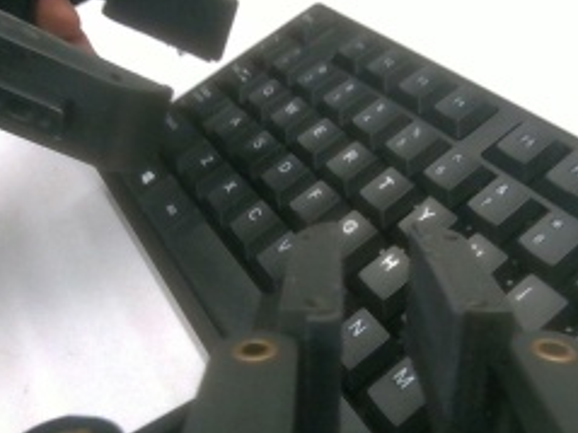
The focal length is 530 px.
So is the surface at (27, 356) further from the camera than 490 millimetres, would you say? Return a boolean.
False
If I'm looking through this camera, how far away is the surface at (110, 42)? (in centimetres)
32.5
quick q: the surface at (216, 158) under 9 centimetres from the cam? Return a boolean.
False
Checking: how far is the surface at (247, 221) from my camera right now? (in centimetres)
17.7
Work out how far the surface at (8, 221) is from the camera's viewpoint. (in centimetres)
24.9
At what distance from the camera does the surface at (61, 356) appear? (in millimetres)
192
